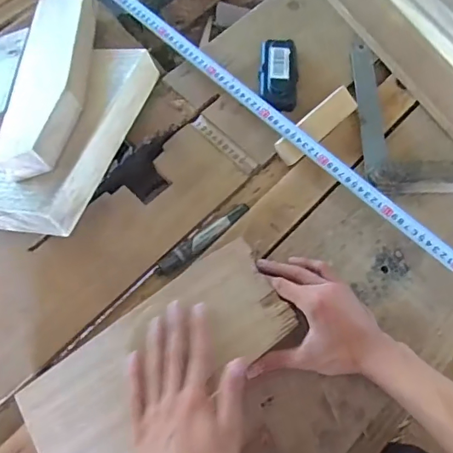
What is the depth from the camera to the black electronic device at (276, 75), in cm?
59.5
